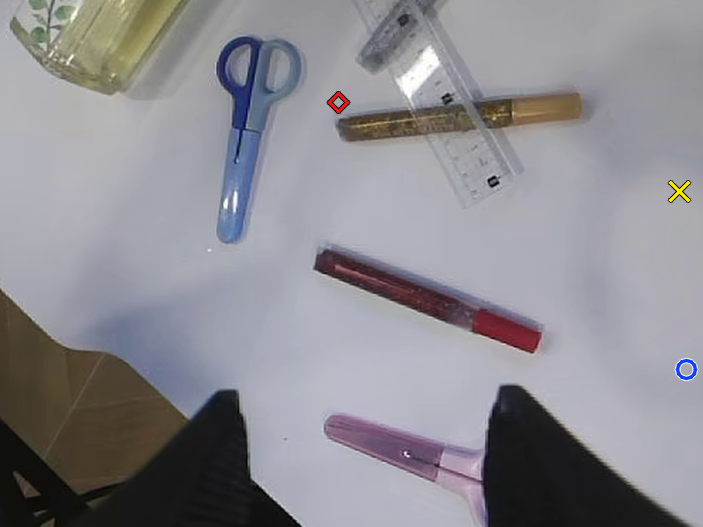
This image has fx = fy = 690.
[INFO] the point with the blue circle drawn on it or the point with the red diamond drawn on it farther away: The point with the red diamond drawn on it
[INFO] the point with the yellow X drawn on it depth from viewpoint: 326 mm
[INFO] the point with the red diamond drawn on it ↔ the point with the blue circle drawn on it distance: 231 mm
